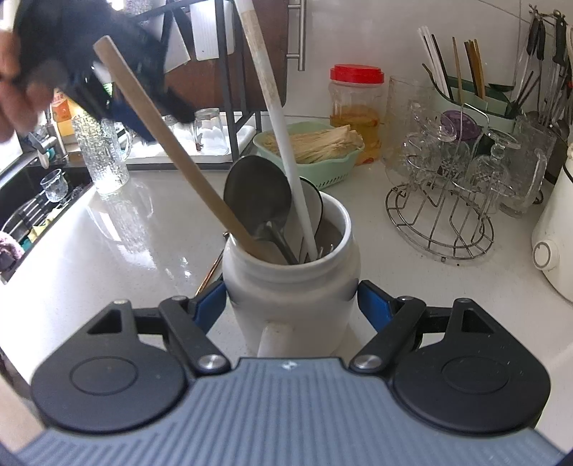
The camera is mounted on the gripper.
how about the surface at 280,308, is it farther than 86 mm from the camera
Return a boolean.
true
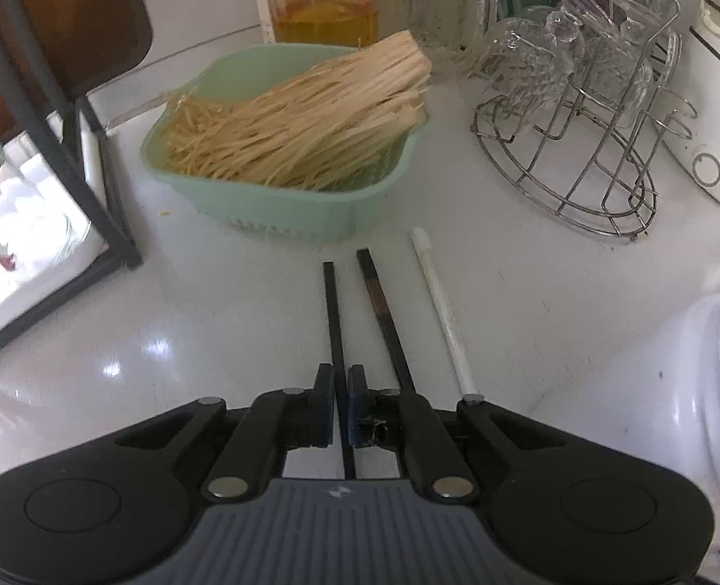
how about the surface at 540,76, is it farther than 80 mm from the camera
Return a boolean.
true
